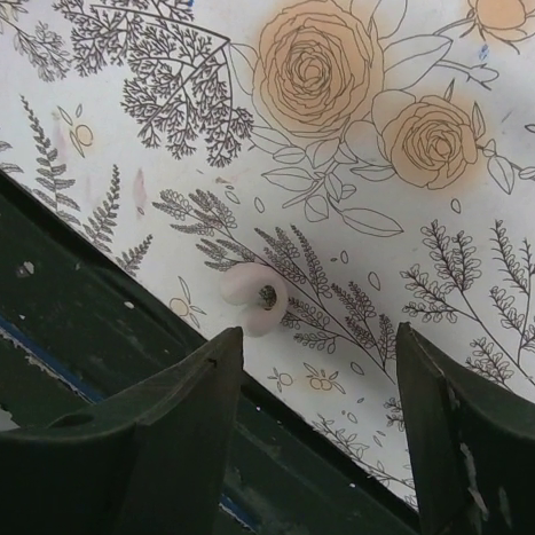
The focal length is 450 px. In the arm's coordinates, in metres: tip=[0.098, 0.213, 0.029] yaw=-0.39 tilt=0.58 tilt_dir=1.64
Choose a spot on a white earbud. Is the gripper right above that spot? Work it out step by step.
White earbud: at (243, 283)
Spot straight below the gripper: (333, 315)
Gap right in the image ≈ -0.035 m
Gap up in the image ≈ 0.009 m
Image right, in the arm's axes = (cos(yaw), sin(yaw)) = (cos(-0.39), sin(-0.39)) = (0.925, -0.380)
Image up, in the arm's axes = (-sin(yaw), cos(yaw)) = (0.380, 0.925)
Move = gap right · image right + gap up · image up = -0.035 · (0.925, -0.380) + 0.009 · (0.380, 0.925) = (-0.029, 0.022) m
New position = tip + move = (0.098, 0.213) + (-0.029, 0.022) = (0.069, 0.235) m
Distance to move = √((-0.029)² + 0.022²) = 0.036 m
Lined up (within 0.02 m)? 0.036 ≥ 0.02, so no
